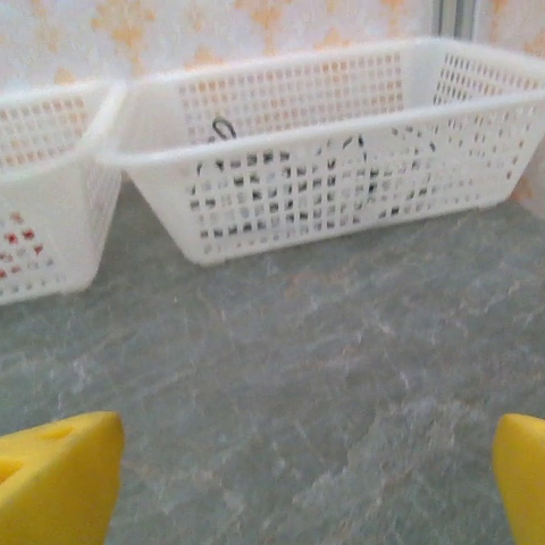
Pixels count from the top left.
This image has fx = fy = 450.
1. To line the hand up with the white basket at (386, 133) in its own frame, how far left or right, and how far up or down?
2.0 inches right and 1.0 inches up
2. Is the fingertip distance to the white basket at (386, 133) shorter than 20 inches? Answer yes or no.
yes
